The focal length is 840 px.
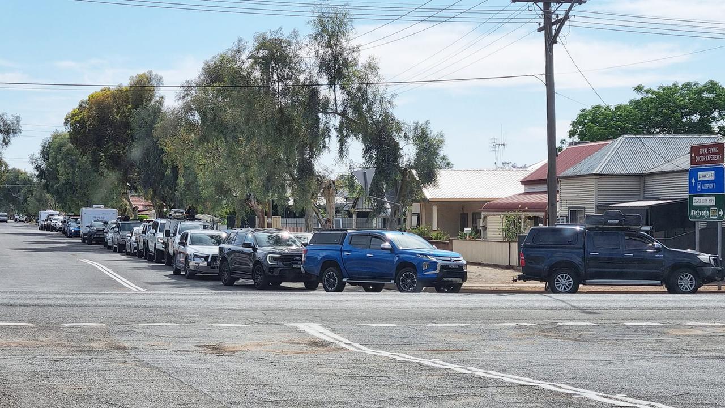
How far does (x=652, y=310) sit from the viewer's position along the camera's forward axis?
634 inches

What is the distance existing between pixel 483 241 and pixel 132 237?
62.4 ft

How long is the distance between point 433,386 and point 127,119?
60983mm

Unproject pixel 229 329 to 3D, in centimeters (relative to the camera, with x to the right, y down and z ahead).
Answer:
(-209, 197, 1327)

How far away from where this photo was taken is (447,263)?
21.4 metres

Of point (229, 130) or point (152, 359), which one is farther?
point (229, 130)

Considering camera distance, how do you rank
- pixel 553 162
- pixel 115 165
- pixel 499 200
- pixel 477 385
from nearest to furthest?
pixel 477 385 → pixel 553 162 → pixel 499 200 → pixel 115 165

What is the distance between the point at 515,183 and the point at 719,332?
4301cm

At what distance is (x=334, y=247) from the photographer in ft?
74.1

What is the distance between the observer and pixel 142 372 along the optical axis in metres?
9.37

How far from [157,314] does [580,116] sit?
57.2m

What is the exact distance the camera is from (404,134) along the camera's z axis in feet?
106

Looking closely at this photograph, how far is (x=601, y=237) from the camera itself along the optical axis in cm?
2188

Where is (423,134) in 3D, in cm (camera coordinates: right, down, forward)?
(234, -264, 3219)

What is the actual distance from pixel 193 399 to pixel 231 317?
22.9 ft

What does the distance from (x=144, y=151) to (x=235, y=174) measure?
80.3ft

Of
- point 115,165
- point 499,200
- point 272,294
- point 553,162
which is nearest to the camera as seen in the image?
point 272,294

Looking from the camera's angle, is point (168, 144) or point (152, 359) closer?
point (152, 359)

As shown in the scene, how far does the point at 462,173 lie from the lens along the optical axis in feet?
186

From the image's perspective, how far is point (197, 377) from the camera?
9086mm

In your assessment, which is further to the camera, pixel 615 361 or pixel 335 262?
pixel 335 262

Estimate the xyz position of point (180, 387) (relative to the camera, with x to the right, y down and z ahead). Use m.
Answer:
(-1.82, 1.85, 8.48)

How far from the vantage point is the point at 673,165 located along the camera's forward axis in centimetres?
3328
